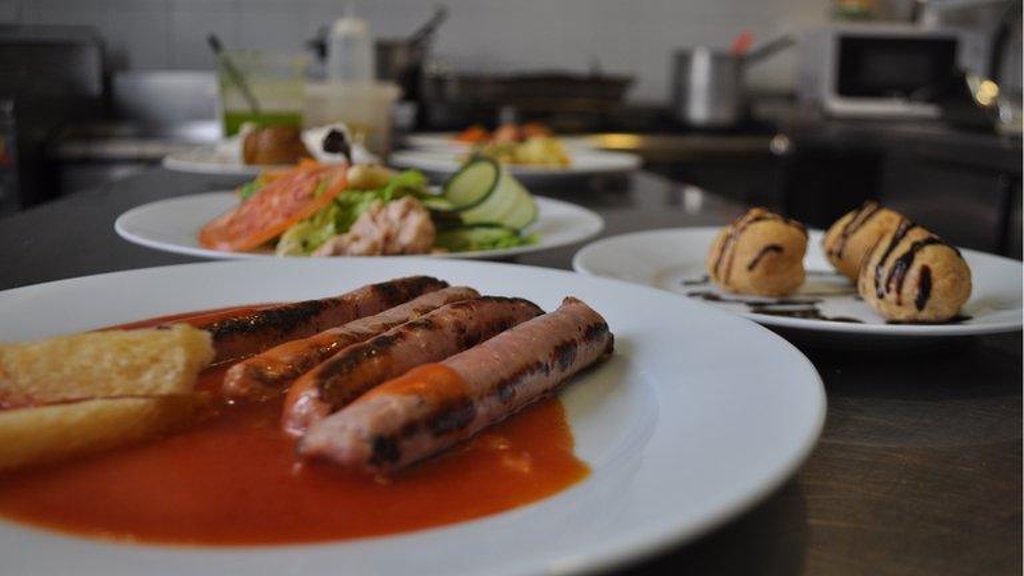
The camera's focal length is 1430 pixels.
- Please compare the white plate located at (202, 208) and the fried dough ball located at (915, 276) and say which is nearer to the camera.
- the fried dough ball
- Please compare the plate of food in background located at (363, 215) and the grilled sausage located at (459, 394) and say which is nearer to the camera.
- the grilled sausage
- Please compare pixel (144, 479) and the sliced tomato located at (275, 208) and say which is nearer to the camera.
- pixel (144, 479)
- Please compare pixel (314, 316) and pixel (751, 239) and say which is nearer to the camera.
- pixel (314, 316)
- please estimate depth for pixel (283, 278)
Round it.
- 64 cm
